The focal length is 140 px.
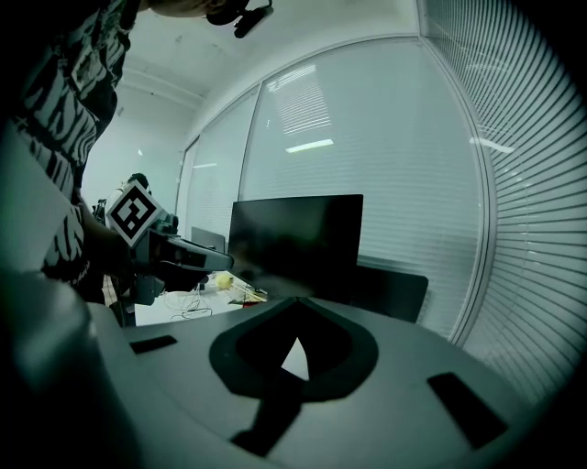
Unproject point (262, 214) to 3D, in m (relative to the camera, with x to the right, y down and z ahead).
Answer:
(-0.138, -0.058, 0.535)

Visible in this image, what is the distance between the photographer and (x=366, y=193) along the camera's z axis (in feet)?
1.646

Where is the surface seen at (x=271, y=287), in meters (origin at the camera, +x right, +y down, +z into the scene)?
(-0.099, 0.214, 0.484)

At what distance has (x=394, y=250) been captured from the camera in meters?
0.445

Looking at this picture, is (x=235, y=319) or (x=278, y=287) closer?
(x=235, y=319)

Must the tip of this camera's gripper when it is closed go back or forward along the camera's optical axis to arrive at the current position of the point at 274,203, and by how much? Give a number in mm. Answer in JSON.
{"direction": "forward", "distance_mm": 395}

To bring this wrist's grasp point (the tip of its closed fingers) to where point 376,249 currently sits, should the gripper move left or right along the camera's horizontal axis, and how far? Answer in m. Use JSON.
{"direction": "right", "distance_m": 0.306}

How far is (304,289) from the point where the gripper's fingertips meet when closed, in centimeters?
32.3

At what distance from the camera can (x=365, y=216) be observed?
0.506 m

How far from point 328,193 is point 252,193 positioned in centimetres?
50.7

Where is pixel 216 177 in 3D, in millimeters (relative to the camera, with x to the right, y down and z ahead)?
(-767, -497, 1156)

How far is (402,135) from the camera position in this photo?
411 millimetres

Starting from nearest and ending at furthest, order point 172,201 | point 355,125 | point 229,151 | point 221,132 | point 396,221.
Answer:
point 396,221
point 355,125
point 229,151
point 221,132
point 172,201

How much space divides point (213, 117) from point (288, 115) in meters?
1.540

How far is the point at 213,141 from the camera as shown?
1.317 m

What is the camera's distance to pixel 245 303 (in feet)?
1.804

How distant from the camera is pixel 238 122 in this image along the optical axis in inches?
41.11

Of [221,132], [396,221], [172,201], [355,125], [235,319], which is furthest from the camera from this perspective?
[172,201]

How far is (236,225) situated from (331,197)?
49.1 cm

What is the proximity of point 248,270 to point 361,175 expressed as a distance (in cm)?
62.5

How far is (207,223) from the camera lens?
3.994ft

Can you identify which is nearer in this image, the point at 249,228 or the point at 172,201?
the point at 249,228

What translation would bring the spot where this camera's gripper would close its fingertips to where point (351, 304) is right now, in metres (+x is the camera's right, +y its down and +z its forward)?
(0.210, 0.230, 0.356)

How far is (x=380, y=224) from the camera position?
1.561 feet

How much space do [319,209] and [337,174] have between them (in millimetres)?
272

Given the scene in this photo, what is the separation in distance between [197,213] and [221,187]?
0.610 meters

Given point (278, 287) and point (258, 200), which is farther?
point (258, 200)
